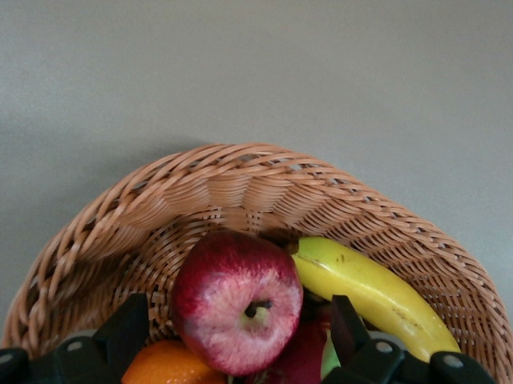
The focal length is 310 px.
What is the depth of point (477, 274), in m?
0.207
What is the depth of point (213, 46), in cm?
22.1
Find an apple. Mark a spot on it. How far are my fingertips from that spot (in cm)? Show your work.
Where the fingertips would meet: pixel (239, 312), depth: about 16.4 cm
Apple: pixel (236, 302), depth: about 15.2 cm
Ahead = object depth - fingertip depth = 15.2 - 16.4 = -1.2 cm
Right of the fingertips: about -0.1 cm
Down from the fingertips: about -1.0 cm
Distance = sqrt(ahead^2 + right^2 + down^2) = sqrt((-1.2)^2 + (-0.1)^2 + (-1.0)^2) = 1.6 cm
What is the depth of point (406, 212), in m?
0.193
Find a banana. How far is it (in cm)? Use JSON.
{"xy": [332, 270], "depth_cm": 19.2}
